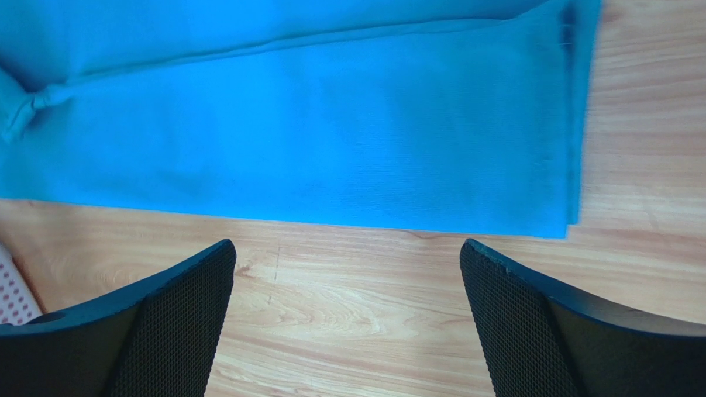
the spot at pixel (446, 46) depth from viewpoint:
8 inches
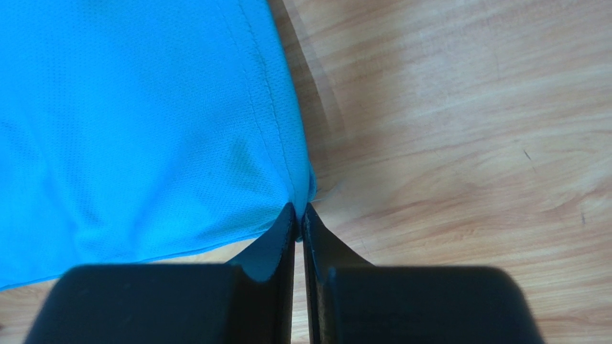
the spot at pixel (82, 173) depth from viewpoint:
6 inches
